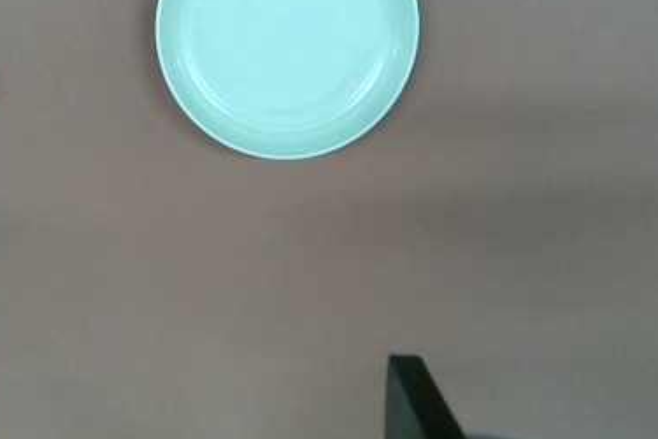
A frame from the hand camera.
1. What advance is still needed to bring the fingertips level with the blue plate @ column 286, row 14?
approx. 0.38 m
2. Looking at the image, how far left or right of the fingertips is the blue plate @ column 286, row 14?
0.05 m right
3. My camera shows the blue plate @ column 286, row 14; should I move up or down in this frame to point straight at it?
up
